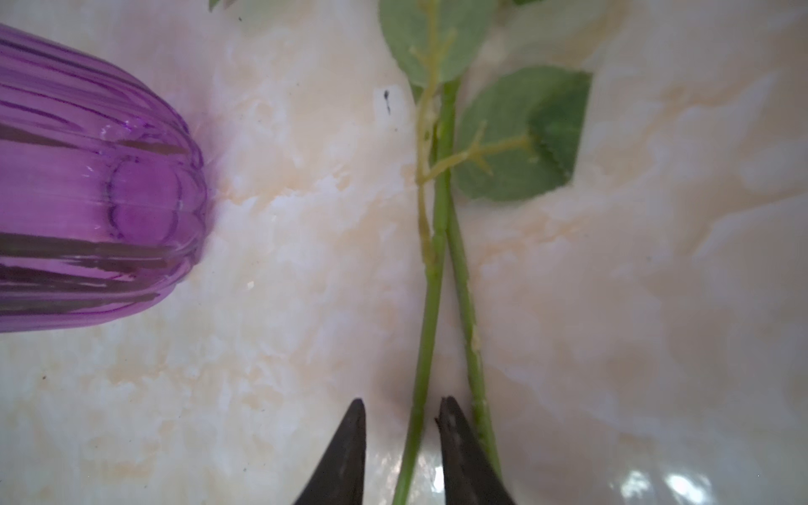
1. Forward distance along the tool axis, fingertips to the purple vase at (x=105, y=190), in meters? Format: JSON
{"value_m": 0.039}
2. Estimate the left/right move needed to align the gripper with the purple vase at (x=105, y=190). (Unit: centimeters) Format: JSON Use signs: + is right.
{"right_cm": -10.4}
